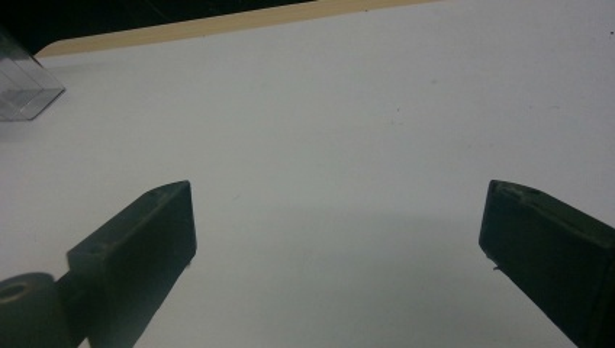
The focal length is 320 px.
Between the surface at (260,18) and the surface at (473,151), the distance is thirty-five centimetres.
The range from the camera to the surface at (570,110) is nineteen centimetres.
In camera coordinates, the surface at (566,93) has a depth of twenty centimetres.
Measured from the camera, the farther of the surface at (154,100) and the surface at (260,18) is the surface at (260,18).
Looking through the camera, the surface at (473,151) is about nineteen centimetres away.
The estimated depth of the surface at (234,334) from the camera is sixteen centimetres.
